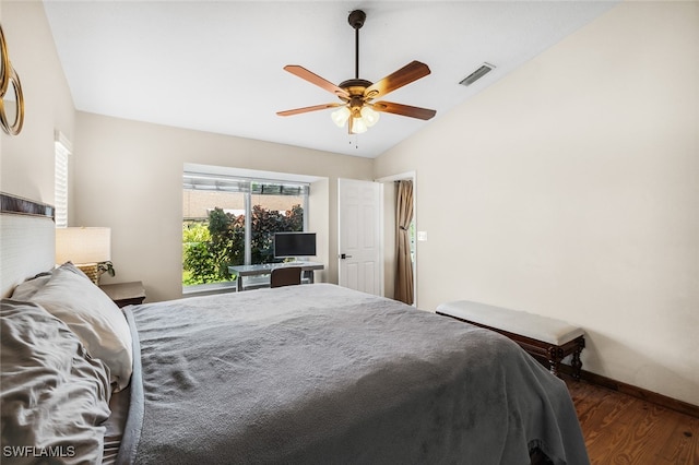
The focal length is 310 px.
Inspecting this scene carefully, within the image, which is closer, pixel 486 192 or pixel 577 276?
pixel 577 276

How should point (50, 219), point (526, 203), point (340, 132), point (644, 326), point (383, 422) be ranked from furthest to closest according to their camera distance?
point (340, 132) > point (526, 203) > point (644, 326) > point (50, 219) > point (383, 422)

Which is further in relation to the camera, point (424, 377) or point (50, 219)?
point (50, 219)

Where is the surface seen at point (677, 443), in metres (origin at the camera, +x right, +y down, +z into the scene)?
(2.09, 1.35, 2.00)

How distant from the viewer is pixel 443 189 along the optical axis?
4.16m

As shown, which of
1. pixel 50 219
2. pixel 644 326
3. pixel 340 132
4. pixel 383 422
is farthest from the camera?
pixel 340 132

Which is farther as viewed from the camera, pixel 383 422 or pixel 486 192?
pixel 486 192

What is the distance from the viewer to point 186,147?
12.1 feet

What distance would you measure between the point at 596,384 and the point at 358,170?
3.93 m

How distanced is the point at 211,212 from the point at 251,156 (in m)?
1.05

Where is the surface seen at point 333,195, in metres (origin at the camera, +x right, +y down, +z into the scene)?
(-0.25, -0.57, 4.91)

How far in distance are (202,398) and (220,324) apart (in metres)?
0.78

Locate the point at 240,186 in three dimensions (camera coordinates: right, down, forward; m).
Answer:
(-1.62, -0.69, 4.68)

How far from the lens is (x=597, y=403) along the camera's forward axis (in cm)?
248

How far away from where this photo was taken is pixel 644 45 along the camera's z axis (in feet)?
8.34

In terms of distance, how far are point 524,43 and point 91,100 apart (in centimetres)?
416

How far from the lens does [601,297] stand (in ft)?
9.10

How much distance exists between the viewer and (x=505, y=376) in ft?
4.70

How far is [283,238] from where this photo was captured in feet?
15.6

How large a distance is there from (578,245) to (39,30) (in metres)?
4.41

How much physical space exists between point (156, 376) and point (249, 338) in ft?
1.42

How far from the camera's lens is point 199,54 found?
2.58 metres

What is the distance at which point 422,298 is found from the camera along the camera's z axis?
4.48 metres
